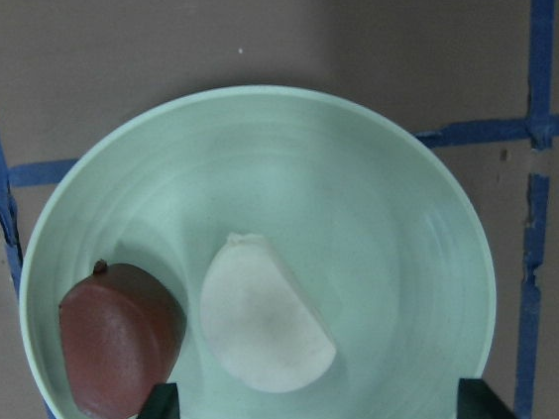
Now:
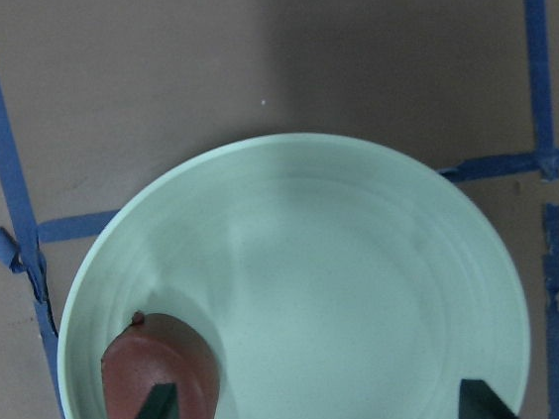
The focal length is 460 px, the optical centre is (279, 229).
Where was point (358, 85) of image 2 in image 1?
[340, 38]
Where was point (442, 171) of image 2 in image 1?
[424, 135]
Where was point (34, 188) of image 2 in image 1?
[2, 131]
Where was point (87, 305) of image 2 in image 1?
[51, 251]
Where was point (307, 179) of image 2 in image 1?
[280, 136]
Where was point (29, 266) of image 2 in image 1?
[0, 210]
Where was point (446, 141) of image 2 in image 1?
[431, 102]
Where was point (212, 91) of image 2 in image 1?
[185, 37]
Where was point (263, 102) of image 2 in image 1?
[240, 50]
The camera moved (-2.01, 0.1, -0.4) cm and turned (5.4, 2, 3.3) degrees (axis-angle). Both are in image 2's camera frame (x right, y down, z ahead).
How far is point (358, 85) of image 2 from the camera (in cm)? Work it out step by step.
Same point in image 1: (340, 38)
Lens distortion: small
Corrected for the turn = (340, 38) rotated by (-5.4, -2, -3.3) degrees = (313, 85)
Shift in x = 313 - 358 = -45 px
Pixels from centre = 313 - 279 = 34 px
Depth = (focal length * move right - pixels from centre * move ahead) / shift = (460 * (-2.01) - 34 * (-0.4)) / (-45) = (-924.6 - (-13.6)) / (-45) = -911 / (-45) = 20.2 cm
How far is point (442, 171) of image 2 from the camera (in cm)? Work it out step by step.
Same point in image 1: (424, 135)
Lens distortion: small
Corrected for the turn = (424, 135) rotated by (-5.4, -2, -3.3) degrees = (400, 173)
Shift in x = 400 - 442 = -42 px
Pixels from centre = 400 - 279 = 121 px
Depth = (focal length * move right - pixels from centre * move ahead) / shift = (460 * (-2.01) - 121 * (-0.4)) / (-42) = (-924.6 - (-48.4)) / (-42) = -876.2 / (-42) = 20.9 cm
